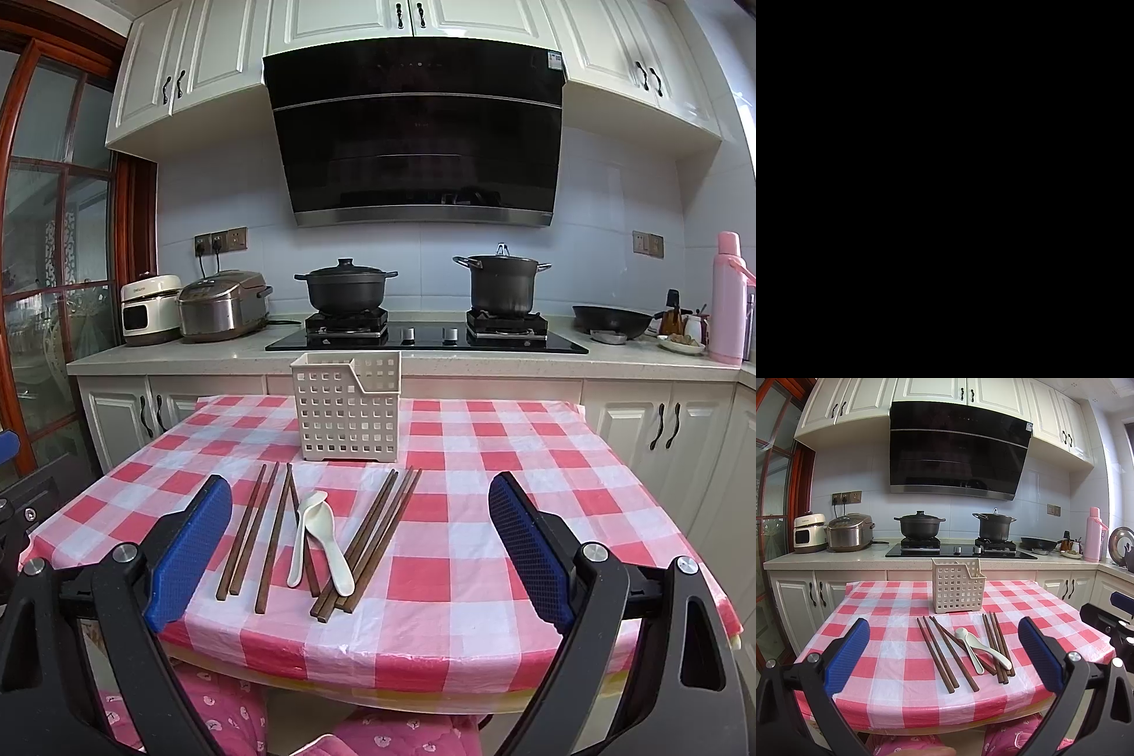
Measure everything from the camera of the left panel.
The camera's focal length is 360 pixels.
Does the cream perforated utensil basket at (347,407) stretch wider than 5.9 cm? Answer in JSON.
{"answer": true}
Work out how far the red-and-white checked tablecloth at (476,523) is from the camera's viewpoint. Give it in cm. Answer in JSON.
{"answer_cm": 36}
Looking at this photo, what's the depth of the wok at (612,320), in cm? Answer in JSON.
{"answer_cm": 95}
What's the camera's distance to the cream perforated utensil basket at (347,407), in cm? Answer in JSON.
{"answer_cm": 49}
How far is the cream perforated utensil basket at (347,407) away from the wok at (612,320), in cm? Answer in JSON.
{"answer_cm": 98}
